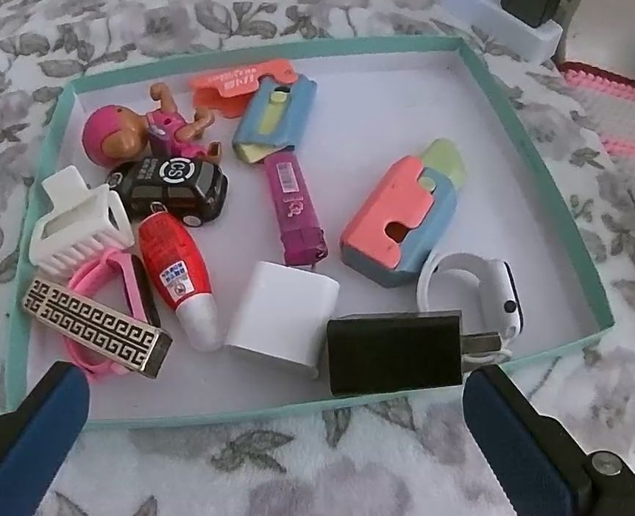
**Guess how far the spot at pixel (354,397) is from the lens.**
About 17.1cm

**How far back from the lens is the spot at pixel (270,355)?**
About 18.3cm

**Judging by depth only, is the spot at pixel (300,498) nearer to the viewer than the spot at pixel (197,40)? Answer yes or no.**
Yes

**Between the spot at pixel (507,321) and the spot at pixel (305,46), which is nearer the lens?**
The spot at pixel (507,321)

**In three-dimensional space, how far apart are the spot at pixel (270,355) and the spot at pixel (305,46)?**
About 21.4cm

**Need depth of the spot at pixel (265,437) from the camera.**
About 19.2cm

**How far apart, point to point, are the spot at pixel (265,437) and the spot at pixel (507,321)?**
About 11.9cm

